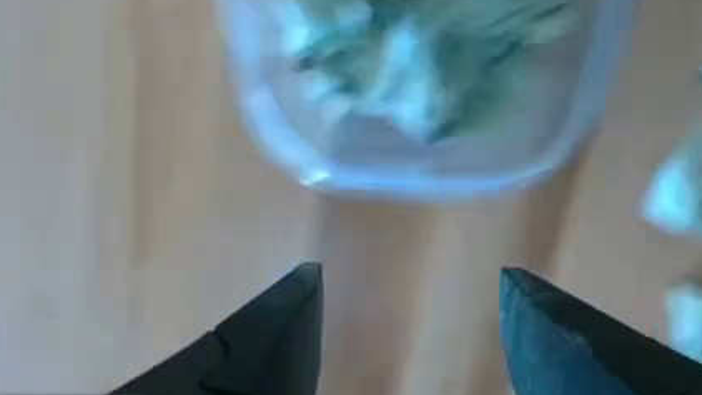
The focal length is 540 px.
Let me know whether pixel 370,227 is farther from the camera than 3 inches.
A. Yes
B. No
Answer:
A
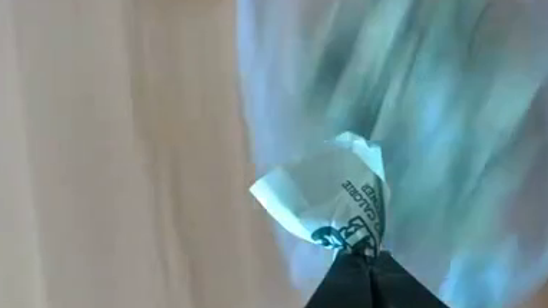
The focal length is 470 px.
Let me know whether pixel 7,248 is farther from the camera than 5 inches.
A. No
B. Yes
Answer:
B
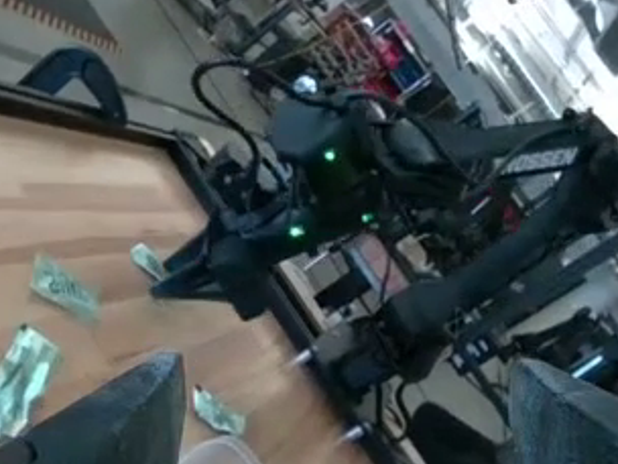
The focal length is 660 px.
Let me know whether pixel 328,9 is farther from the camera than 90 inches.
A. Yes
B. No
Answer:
A
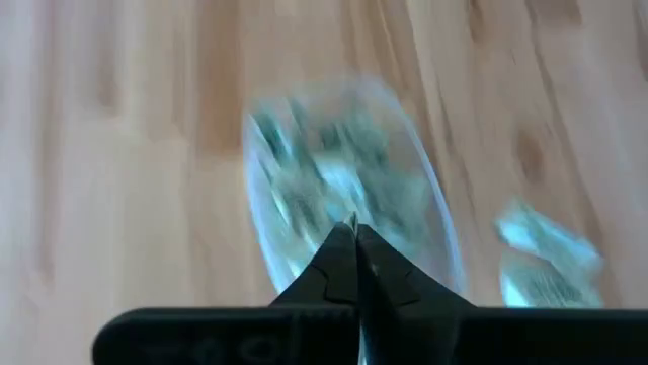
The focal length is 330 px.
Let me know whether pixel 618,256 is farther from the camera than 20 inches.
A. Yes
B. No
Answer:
B
